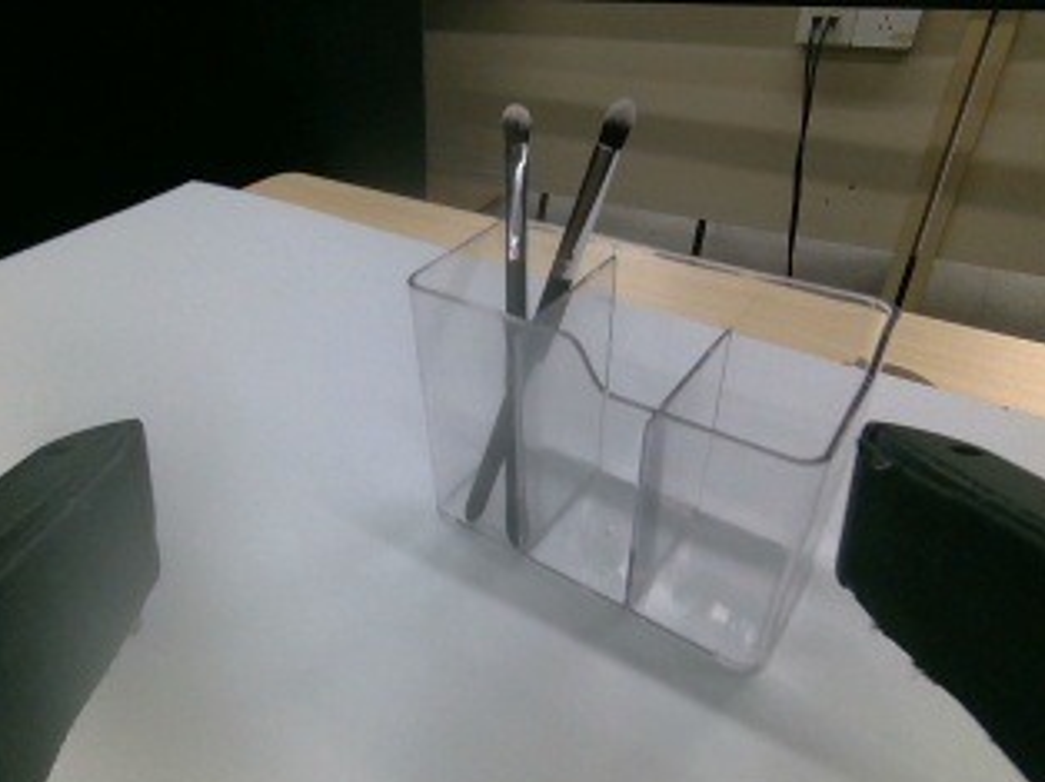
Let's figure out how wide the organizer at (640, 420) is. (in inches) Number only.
4.9
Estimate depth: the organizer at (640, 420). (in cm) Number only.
19.3
